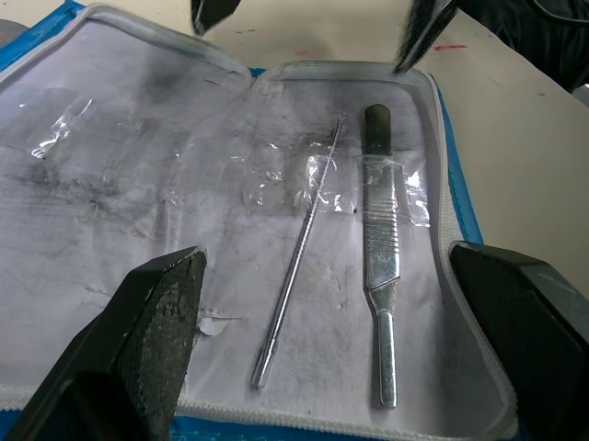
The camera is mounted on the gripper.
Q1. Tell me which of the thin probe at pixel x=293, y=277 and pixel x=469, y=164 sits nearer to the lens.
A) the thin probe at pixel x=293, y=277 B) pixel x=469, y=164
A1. A) the thin probe at pixel x=293, y=277

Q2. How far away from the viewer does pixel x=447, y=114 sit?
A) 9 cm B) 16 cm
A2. B) 16 cm

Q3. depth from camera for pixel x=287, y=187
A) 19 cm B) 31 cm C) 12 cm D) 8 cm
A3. C) 12 cm

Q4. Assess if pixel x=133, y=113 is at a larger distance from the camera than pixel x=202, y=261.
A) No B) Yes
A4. B) Yes

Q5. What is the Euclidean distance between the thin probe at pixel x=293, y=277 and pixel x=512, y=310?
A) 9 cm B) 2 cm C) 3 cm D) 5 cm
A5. D) 5 cm

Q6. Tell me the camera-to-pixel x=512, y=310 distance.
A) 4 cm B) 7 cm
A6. B) 7 cm

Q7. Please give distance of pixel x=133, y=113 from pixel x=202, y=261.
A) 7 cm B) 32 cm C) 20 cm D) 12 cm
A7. A) 7 cm

